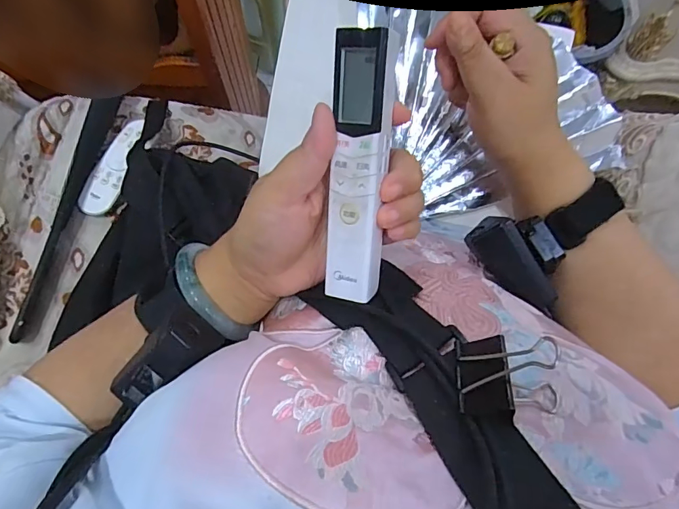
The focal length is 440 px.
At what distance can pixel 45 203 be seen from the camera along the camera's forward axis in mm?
545

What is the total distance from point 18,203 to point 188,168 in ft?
0.786

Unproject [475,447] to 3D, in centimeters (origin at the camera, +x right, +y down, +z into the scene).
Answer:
(6.2, 8.7, 20.0)

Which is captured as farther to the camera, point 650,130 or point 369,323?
point 650,130

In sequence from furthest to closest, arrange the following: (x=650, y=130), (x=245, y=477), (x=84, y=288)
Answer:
(x=84, y=288) > (x=650, y=130) > (x=245, y=477)

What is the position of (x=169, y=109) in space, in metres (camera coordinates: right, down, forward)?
(-0.228, -0.195, 0.594)

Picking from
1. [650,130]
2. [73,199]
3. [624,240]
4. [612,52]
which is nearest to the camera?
[624,240]

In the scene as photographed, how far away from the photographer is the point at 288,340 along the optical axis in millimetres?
264

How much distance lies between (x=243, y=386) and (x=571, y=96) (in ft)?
1.189

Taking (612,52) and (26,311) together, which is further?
(612,52)

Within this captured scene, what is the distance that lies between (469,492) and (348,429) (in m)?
0.058

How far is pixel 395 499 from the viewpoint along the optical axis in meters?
0.184

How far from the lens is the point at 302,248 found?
0.267 metres

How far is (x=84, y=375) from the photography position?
28.4cm

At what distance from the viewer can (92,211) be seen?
51.8 cm

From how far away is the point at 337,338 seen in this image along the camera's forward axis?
262 millimetres

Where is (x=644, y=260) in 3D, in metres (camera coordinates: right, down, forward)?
(0.197, 0.004, 0.285)

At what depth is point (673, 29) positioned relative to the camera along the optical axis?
85.7cm

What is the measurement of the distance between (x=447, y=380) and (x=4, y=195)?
0.546 m

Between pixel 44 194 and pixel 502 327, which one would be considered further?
pixel 44 194

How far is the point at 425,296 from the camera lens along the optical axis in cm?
28.0

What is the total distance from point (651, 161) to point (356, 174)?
1.012ft

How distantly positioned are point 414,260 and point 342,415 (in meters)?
0.138
